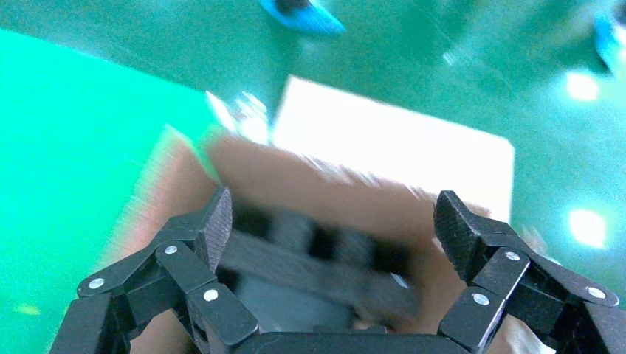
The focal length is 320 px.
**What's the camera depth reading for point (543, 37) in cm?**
57.2

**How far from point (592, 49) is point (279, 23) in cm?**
55.9

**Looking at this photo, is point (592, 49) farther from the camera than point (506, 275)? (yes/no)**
yes

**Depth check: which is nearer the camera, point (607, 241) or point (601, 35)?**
point (607, 241)

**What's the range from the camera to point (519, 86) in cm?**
54.1

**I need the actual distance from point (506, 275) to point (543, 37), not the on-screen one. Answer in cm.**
66.1

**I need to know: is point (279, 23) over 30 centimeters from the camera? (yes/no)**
yes

